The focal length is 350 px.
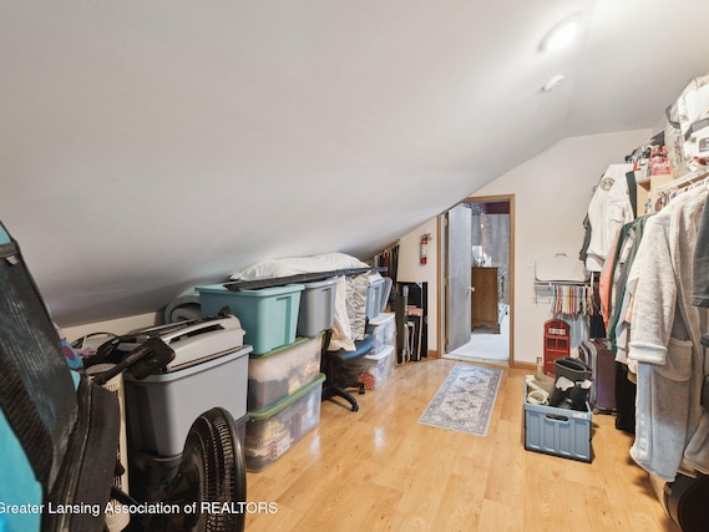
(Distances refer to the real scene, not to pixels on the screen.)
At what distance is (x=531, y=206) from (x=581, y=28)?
89.3 inches

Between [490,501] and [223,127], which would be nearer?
[223,127]

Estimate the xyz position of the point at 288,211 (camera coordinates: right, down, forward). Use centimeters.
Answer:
(-34, -28, 182)

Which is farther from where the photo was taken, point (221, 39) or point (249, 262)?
point (249, 262)

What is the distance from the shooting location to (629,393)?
2446mm

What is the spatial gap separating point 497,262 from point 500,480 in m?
5.18

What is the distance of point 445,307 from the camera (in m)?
4.18

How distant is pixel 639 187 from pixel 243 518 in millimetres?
2924

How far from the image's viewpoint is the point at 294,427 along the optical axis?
2.27 m

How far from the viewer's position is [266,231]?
6.32 ft

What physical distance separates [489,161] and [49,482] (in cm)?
311

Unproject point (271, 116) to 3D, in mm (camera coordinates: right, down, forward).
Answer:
(-265, -474, 1113)

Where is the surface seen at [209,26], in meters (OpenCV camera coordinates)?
(-0.32, -0.52, 0.77)

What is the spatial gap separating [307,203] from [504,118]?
1.33m

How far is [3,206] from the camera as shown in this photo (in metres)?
0.92

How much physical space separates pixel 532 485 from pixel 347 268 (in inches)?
71.9

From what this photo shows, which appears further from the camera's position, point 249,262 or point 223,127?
point 249,262

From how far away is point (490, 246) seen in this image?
6.69 metres

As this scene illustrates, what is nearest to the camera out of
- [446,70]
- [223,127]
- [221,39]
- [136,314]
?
[221,39]

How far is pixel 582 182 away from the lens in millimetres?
3454

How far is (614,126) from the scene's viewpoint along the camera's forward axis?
3177mm

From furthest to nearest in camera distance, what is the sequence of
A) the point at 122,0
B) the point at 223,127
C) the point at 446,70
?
the point at 446,70 > the point at 223,127 > the point at 122,0

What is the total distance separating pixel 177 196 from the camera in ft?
4.07
